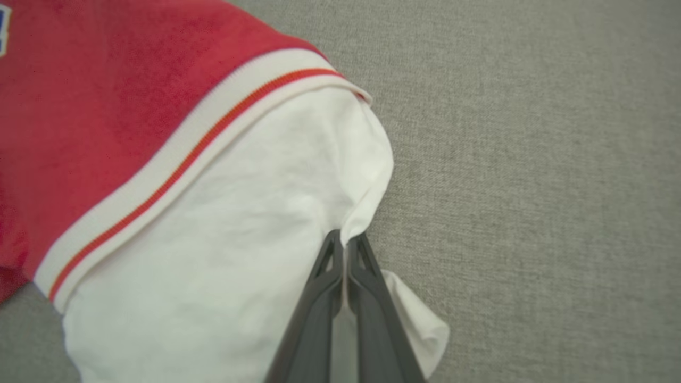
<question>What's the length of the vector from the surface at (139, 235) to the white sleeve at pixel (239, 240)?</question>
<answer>1.4 in</answer>
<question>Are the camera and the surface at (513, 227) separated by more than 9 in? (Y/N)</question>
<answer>N</answer>
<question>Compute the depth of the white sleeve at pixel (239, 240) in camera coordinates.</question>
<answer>3.6 in</answer>
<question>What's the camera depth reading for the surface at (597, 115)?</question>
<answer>4.9 in</answer>
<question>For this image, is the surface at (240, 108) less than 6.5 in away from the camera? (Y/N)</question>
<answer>Y</answer>
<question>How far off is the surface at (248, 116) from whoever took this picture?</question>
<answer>3.5 in</answer>
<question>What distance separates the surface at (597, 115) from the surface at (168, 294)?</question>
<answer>8.1 in</answer>
